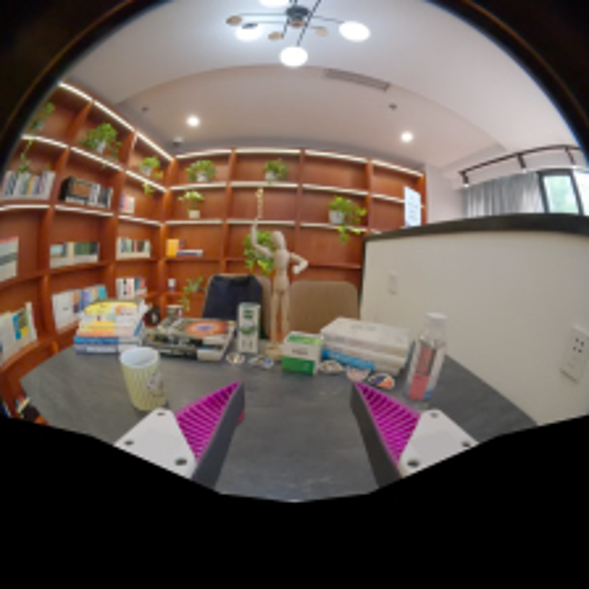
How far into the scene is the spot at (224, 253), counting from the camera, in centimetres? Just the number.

246.5

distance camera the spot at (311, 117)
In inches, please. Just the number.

69.2

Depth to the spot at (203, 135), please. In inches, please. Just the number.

78.8

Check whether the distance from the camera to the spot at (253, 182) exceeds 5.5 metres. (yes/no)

No

